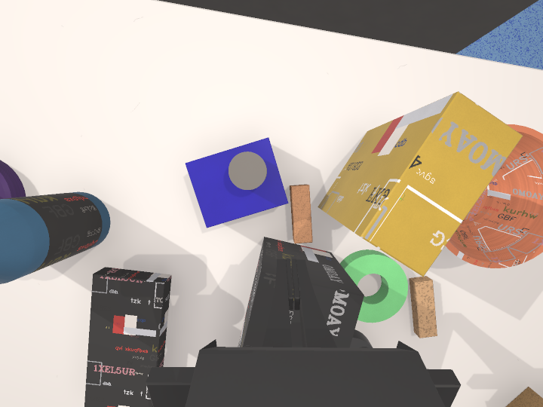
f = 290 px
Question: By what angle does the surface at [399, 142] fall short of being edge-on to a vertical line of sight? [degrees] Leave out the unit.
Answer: 0

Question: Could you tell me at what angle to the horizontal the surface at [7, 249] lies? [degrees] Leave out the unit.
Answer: 59

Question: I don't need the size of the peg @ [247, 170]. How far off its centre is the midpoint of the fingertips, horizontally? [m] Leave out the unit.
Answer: 0.058

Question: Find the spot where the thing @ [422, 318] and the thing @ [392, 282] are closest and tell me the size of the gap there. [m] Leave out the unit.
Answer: 0.010

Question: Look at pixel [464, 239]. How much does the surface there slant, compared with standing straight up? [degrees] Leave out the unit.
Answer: 29

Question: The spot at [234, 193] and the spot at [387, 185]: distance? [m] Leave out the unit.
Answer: 0.133

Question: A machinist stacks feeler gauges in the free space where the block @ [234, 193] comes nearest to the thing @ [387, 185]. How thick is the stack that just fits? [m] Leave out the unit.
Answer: 0.034

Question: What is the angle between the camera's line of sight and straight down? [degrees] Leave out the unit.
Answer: 6

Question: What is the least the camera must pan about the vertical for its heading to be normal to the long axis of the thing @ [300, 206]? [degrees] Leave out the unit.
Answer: 86

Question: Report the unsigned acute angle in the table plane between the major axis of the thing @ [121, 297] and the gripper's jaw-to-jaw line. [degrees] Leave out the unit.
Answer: 83

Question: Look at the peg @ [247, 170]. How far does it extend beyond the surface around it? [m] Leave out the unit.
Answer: 0.026

